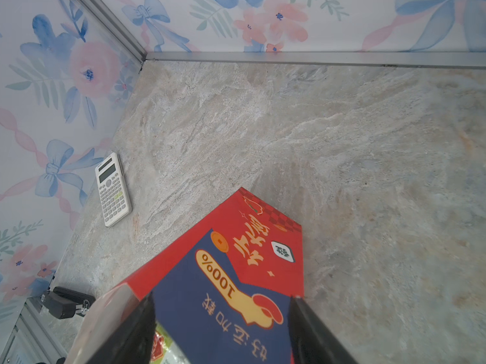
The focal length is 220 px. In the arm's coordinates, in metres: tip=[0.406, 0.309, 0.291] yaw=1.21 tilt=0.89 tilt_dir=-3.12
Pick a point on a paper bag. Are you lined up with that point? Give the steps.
Paper bag: pixel (230, 259)
Going straight down, the gripper lands at: (263, 290)
Gap right in the image ≈ -0.024 m
Gap up in the image ≈ 0.020 m
Image right, in the arm's axes = (cos(yaw), sin(yaw)) = (cos(1.21), sin(1.21)) = (0.353, 0.936)
Image up, in the arm's axes = (-sin(yaw), cos(yaw)) = (-0.936, 0.353)
Move = gap right * image right + gap up * image up = -0.024 * (0.353, 0.936) + 0.020 * (-0.936, 0.353) = (-0.027, -0.015) m
Target = tip + move = (0.406, 0.309) + (-0.027, -0.015) = (0.379, 0.294) m
Length of the move = sqrt((-0.027)^2 + (-0.015)^2) = 0.031 m
Lined up (within 0.02 m)? 0.031 >= 0.02, so no
